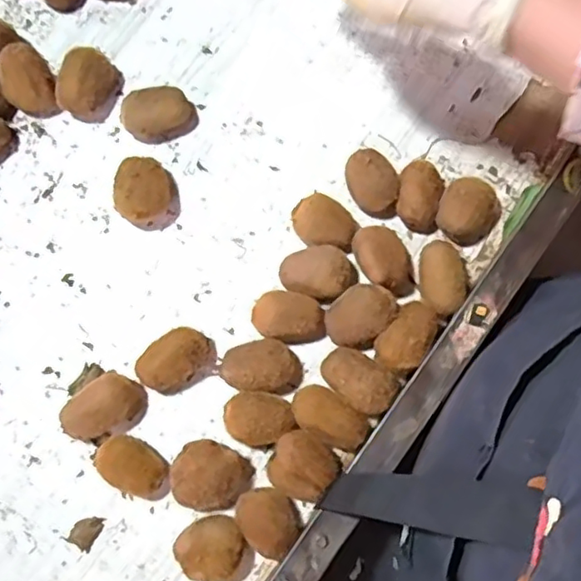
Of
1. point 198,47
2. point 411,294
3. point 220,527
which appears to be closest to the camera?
point 220,527

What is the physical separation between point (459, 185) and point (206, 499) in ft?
1.09

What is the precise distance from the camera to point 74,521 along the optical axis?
0.51 meters

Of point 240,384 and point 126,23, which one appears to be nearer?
point 240,384

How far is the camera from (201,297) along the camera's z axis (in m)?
0.54

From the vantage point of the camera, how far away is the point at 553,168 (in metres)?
0.55

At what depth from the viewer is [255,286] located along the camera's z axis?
1.788ft

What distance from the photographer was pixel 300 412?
0.49 meters

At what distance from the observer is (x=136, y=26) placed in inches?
23.76

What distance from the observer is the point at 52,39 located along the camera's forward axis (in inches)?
23.57

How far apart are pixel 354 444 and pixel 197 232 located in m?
0.23

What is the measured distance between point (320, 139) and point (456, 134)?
0.409 feet

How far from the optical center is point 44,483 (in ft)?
1.70

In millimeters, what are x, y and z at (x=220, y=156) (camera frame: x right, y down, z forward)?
(-64, -123, 569)

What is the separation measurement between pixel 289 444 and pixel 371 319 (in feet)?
0.39

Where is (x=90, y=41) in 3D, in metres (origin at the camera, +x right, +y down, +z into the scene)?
(-0.195, -0.242, 0.599)

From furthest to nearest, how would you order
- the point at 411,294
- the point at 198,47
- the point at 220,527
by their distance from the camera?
the point at 198,47 > the point at 411,294 > the point at 220,527

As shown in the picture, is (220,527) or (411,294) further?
(411,294)

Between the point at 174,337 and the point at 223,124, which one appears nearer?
the point at 174,337

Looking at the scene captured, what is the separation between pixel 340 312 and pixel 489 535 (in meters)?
0.22

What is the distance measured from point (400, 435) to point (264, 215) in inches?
8.85

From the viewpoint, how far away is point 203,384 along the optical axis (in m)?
0.53

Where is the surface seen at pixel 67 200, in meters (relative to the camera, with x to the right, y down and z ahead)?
(-0.206, -0.083, 0.568)
